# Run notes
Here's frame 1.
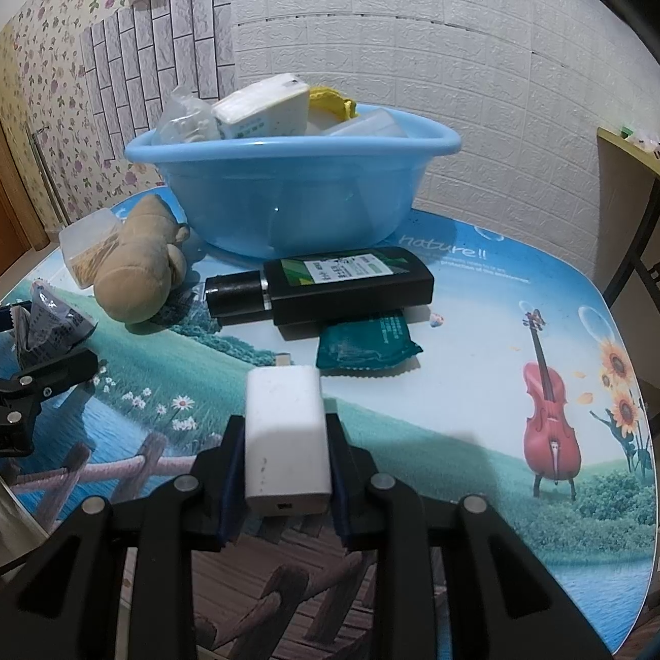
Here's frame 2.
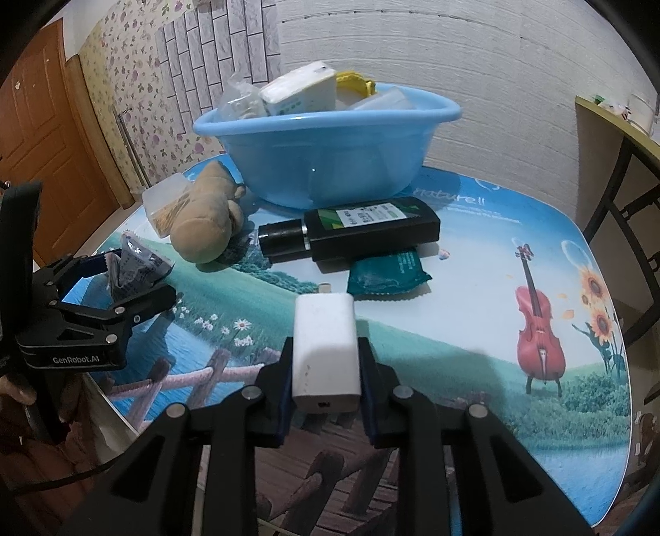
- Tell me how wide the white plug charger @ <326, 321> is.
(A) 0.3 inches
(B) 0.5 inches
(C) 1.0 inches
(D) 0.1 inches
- (C) 1.0 inches
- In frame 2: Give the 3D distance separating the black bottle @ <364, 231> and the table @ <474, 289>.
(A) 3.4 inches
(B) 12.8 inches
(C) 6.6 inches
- (A) 3.4 inches
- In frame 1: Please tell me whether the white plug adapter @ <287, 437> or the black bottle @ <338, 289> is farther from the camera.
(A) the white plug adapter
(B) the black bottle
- (B) the black bottle
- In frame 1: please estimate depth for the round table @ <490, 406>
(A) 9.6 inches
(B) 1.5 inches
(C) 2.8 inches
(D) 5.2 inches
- (D) 5.2 inches
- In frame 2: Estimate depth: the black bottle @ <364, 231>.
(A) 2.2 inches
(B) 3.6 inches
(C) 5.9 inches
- (C) 5.9 inches
